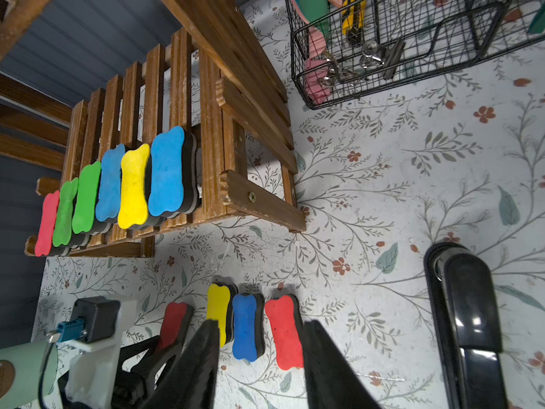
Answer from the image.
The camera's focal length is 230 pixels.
Operator: Suppose you drive the end effector forward by 5.3 centimeters. Would you still come up short of the yellow eraser at [133, 214]?
Robot: yes
Operator: Fingertips to the blue eraser at [246, 303]: how far?
Robot: It's 21.4 centimeters.
Operator: Along the approach vector, what's the offset from the TCP to the red eraser at [283, 312]?
Robot: Something like 12.6 centimeters.
